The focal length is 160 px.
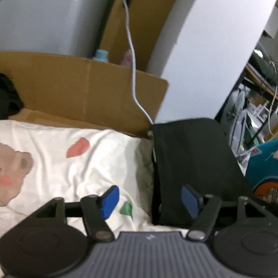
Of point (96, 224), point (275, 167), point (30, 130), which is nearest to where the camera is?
point (96, 224)

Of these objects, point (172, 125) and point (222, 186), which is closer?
point (222, 186)

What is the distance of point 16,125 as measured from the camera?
0.40 metres

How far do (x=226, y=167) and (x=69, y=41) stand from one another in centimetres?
63.9

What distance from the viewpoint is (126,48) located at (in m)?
0.65

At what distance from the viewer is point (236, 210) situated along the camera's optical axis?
0.228 ft

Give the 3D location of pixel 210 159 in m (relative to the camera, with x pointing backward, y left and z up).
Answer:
(-0.398, -0.194, -0.054)

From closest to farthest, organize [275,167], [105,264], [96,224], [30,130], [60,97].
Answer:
[105,264] < [96,224] < [275,167] < [30,130] < [60,97]

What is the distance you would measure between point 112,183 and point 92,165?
0.07 m

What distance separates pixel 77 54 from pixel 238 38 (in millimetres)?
565

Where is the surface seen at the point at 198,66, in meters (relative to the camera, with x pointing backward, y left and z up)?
(-0.389, -0.161, 0.206)

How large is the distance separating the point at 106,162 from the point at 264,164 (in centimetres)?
44.7

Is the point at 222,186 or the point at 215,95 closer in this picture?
the point at 222,186

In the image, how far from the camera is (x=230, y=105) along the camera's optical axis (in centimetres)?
48.8

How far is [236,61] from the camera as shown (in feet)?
1.19

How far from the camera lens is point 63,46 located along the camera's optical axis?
0.43 metres

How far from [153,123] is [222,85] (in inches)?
9.79

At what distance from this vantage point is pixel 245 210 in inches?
2.71

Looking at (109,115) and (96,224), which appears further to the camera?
(109,115)

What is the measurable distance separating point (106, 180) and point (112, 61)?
579 mm

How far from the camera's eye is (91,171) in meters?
0.38

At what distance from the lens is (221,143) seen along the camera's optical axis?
441mm

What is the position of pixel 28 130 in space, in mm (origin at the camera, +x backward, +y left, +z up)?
(-405, 344, 33)
